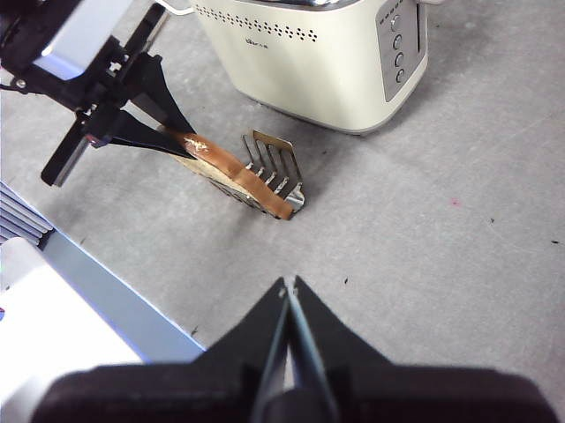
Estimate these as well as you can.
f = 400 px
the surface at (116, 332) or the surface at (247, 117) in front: The surface at (116, 332).
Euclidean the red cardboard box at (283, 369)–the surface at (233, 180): Can't see any red cardboard box.
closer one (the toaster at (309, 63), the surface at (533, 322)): The surface at (533, 322).
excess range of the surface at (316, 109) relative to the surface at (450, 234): 7.9 cm.
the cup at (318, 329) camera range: Cup not visible.
